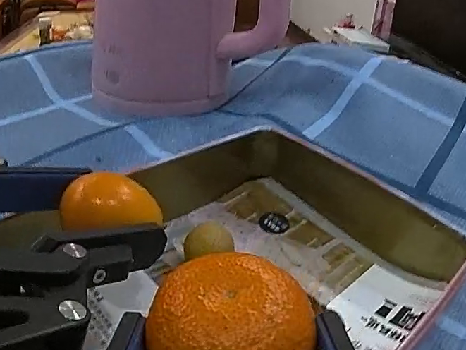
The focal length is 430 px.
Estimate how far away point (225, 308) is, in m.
0.103
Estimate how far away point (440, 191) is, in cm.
29.5
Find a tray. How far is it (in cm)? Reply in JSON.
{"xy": [396, 246], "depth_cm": 22.8}
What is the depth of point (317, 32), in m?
3.389
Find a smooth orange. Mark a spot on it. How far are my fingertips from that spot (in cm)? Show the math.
Where the fingertips would meet: at (231, 331), depth ≈ 12.9 cm
Smooth orange: at (231, 325), depth ≈ 10.0 cm
Forward = object depth - fingertip depth = 10.0 - 12.9 = -2.9 cm
Right of the fingertips ≈ 0.0 cm
Down from the fingertips ≈ -1.0 cm
Distance = sqrt(forward^2 + right^2 + down^2) = sqrt((-2.9)^2 + 0.0^2 + (-1.0)^2) = 3.1 cm
